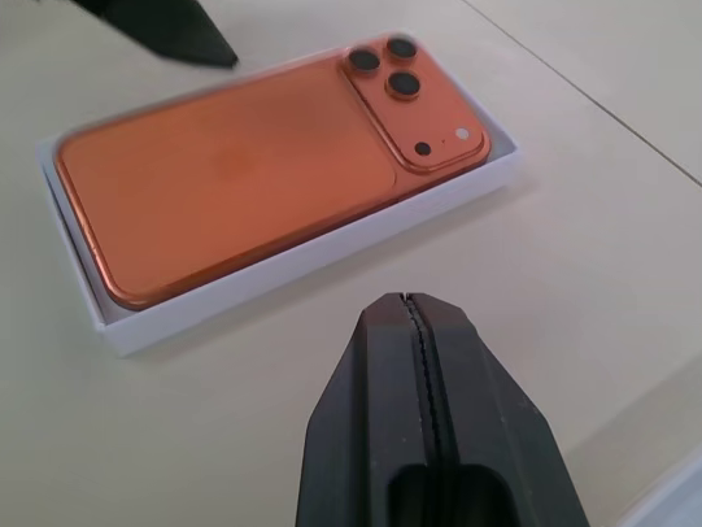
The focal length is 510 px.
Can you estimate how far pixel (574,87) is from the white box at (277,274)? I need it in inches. 7.8 inches
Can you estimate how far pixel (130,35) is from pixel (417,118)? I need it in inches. 4.5 inches
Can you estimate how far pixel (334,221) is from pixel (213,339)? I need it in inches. 2.4 inches
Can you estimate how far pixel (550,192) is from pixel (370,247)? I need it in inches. 3.5 inches
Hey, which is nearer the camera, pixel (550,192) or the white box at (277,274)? The white box at (277,274)
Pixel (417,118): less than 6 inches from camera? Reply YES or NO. NO
